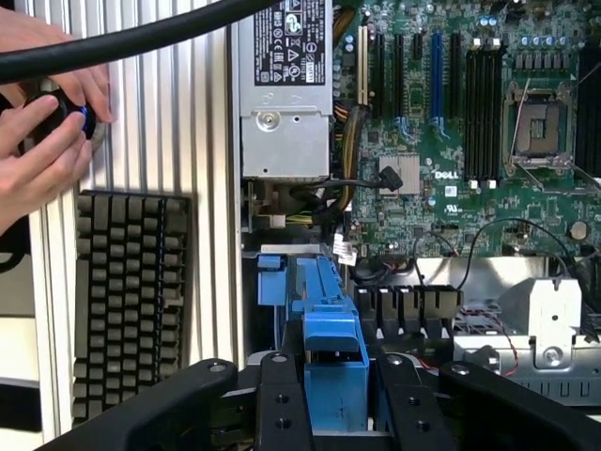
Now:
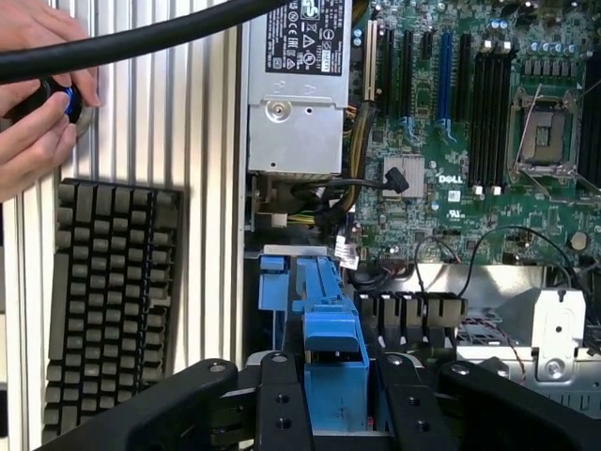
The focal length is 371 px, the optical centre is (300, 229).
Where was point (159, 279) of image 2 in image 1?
[171, 280]
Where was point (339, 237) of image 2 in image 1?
[337, 235]
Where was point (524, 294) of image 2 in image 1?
[520, 284]
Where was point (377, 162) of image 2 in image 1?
[374, 161]
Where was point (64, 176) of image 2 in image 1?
[82, 188]
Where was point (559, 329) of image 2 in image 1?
[555, 317]
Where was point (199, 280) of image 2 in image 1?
[209, 280]
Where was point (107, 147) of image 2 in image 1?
[120, 159]
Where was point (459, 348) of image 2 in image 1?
[456, 338]
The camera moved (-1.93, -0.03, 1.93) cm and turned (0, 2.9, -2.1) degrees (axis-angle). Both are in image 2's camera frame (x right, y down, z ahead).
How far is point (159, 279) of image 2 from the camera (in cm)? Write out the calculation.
In image 1: (171, 280)
Lens distortion: small
Without the rotation = (171, 280) rotated by (0, -2.9, 2.1) degrees = (148, 276)
Parallax in x = 148 − 159 = -11 px
Pixels from centre = 148 − 300 = -152 px
Depth = (focal length × move right − pixels from centre × move ahead) / parallax = (371 × (-1.93) − (-152) × 1.93) / (-11) = (-716.03 − (-293.36)) / (-11) = -422.67 / (-11) = 38.4 cm
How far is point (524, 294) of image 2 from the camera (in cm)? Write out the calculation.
In image 1: (520, 284)
Lens distortion: small
Without the rotation = (520, 284) rotated by (0, -2.9, 2.1) degrees = (493, 290)
Parallax in x = 493 − 524 = -31 px
Pixels from centre = 493 − 300 = 193 px
Depth = (focal length × move right − pixels from centre × move ahead) / parallax = (371 × (-1.93) − 193 × 1.93) / (-31) = (-716.03 − 372.49) / (-31) = -1088.52 / (-31) = 35.1 cm
